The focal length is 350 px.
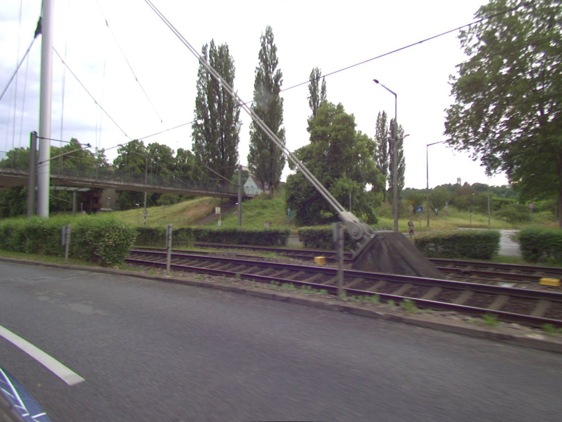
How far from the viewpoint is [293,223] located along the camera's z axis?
45077mm

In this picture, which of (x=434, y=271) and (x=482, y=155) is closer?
(x=434, y=271)

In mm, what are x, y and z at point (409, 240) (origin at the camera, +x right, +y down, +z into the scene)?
(3884, 872, 10535)

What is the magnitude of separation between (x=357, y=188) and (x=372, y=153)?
5657 millimetres

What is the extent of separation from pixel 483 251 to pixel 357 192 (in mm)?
25426

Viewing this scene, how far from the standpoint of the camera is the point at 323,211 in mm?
48348

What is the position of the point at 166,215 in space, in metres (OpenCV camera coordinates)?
(-20.21, 0.76, 62.47)

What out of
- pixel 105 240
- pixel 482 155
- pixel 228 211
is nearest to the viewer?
pixel 105 240

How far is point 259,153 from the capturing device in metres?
53.5

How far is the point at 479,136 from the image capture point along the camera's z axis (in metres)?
26.0

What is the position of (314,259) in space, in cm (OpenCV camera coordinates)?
(129, 180, 1354)

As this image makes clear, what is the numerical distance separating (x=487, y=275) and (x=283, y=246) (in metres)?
12.3

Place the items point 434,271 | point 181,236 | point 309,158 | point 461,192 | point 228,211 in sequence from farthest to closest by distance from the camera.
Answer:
point 461,192, point 228,211, point 309,158, point 181,236, point 434,271

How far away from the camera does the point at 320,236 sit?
18.4 m

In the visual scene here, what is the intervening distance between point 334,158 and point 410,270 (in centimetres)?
3484

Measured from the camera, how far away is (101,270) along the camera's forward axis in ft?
31.9

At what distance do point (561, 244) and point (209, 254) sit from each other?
12.5 m

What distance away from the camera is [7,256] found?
14042 mm

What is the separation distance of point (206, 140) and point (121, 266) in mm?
52335

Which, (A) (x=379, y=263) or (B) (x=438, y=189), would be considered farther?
(B) (x=438, y=189)

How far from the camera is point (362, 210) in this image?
4429 cm

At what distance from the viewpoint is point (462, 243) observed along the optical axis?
43.4 feet

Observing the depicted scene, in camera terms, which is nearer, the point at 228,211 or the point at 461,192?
the point at 228,211
